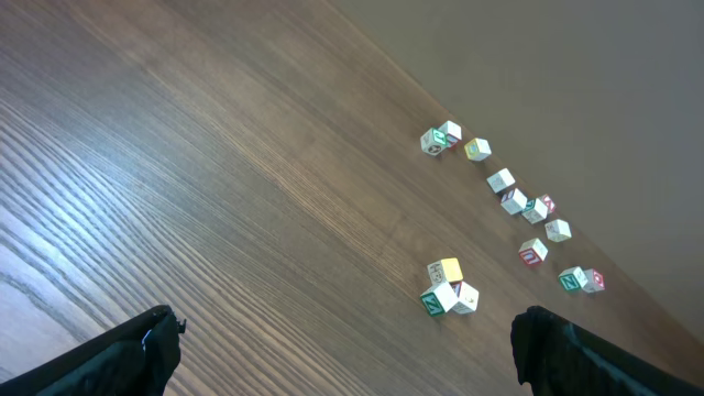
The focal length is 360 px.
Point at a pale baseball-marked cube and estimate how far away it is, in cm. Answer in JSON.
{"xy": [438, 298], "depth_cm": 44.0}
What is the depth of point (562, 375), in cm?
8.0
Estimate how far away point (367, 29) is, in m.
0.659
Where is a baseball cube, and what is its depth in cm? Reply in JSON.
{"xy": [534, 251], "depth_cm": 58.1}
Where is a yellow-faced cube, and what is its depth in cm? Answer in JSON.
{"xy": [443, 270], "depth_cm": 46.5}
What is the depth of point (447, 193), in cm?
57.6
